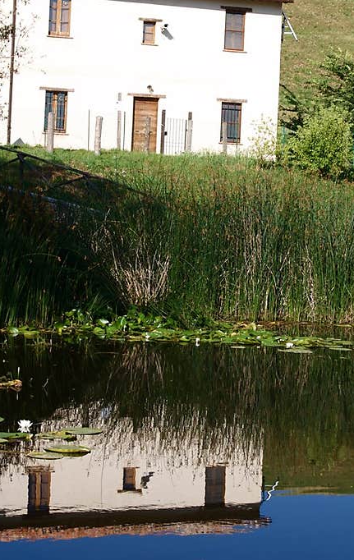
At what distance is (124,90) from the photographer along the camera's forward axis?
30987mm

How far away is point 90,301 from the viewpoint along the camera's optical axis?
10496mm

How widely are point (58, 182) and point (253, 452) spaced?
7652 millimetres

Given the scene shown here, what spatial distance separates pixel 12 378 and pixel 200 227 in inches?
128

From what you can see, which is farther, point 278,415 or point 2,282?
point 2,282

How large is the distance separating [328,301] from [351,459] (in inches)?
185

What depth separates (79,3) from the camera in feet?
99.8

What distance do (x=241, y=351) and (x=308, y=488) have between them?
395cm

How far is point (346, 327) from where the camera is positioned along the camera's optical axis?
10.7 meters

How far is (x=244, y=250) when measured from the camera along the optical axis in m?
10.6

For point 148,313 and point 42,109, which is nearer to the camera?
point 148,313

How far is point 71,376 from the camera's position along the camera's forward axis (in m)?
8.19

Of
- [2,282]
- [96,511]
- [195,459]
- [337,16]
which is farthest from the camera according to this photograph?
[337,16]

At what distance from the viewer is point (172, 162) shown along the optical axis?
83.7 feet

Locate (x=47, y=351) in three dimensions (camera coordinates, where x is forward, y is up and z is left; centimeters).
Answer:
(905, -59, 108)

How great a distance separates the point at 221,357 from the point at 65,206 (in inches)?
106

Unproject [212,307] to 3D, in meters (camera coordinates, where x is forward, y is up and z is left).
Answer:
(10.62, -0.27, -0.35)

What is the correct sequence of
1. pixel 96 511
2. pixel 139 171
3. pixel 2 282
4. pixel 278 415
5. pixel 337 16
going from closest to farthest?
pixel 96 511 → pixel 278 415 → pixel 2 282 → pixel 139 171 → pixel 337 16

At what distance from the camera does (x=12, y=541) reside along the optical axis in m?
4.65

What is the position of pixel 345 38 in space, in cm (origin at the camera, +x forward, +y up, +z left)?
(5226, 1186, -826)

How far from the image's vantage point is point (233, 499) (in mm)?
5409

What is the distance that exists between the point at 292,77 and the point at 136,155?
2094cm

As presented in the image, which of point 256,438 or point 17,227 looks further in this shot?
point 17,227
